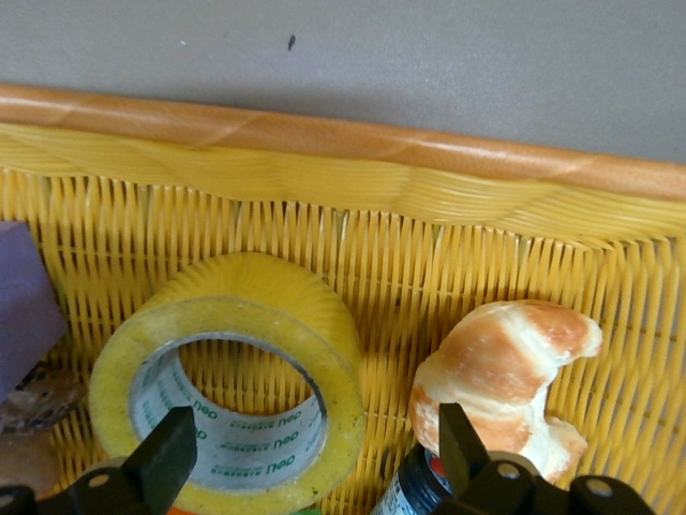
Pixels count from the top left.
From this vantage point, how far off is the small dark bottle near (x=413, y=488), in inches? Looks like 8.0 inches.
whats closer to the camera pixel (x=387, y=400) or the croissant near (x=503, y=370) That's the croissant near (x=503, y=370).
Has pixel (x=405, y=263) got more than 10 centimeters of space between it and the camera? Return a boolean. true
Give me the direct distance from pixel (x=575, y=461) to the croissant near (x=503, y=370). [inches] Close to 3.1 inches.
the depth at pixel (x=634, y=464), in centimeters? About 19.3 centimeters.
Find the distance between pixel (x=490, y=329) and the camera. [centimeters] That's 17.5 centimeters.
